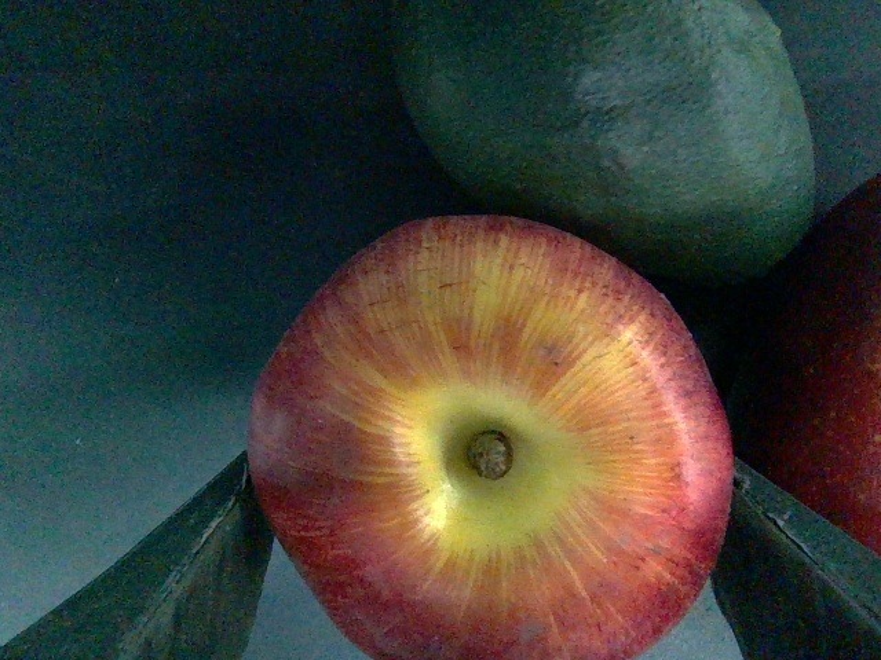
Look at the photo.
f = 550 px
**Question:** Is the green fruit on the gripper's right or left side?
**Answer:** right

**Question:** How much space is there between your fingertips and the apple located at (490,440)?
**Answer:** about 1.2 inches

**Question:** How far ahead of the fingertips is the green fruit, measured along the gripper's pointing direction?
**Answer:** about 0.5 inches

**Question:** Looking at the wrist feed, should the fingers be moved up or down to point at the green fruit?
**Answer:** up

